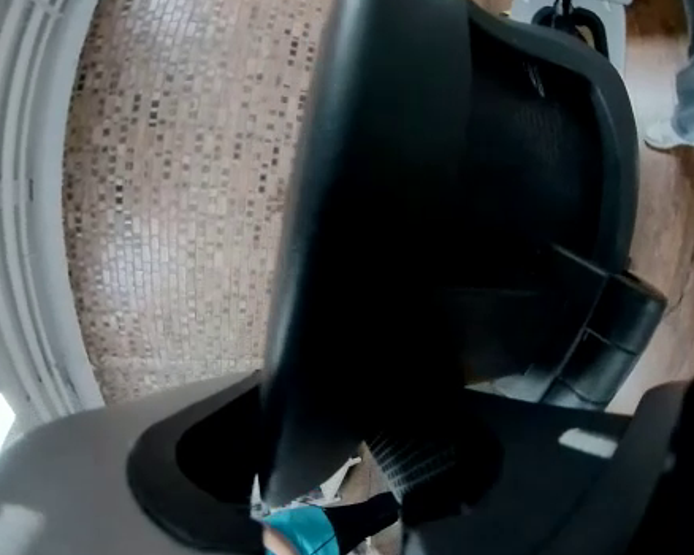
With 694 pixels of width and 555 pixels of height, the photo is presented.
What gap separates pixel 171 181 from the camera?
1.123 metres

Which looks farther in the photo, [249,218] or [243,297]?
[243,297]

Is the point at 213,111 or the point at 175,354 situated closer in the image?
the point at 213,111

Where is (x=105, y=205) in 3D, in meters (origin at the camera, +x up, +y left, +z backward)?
(0.410, 1.443, -0.970)

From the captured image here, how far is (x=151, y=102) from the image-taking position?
88.0 centimetres

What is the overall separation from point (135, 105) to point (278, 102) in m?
0.876

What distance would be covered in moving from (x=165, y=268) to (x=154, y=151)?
0.744 meters

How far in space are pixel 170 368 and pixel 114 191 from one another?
137.8cm

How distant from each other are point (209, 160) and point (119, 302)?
1.150 m

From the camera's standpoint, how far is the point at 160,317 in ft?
4.545

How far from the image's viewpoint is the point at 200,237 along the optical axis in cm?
132.7

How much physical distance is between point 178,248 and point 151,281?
30.9 centimetres

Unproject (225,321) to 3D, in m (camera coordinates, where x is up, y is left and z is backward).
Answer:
(-0.337, 0.889, -1.620)

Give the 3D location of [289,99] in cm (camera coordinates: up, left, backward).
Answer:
(112.5, 34.5, -123.3)

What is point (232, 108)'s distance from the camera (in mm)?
1114

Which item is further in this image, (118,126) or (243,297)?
(243,297)

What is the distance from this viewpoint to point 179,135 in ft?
3.415

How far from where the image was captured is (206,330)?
1579 millimetres

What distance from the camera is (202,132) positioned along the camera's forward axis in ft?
3.587

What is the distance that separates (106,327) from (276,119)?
1.881m

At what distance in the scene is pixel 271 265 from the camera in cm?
161.8
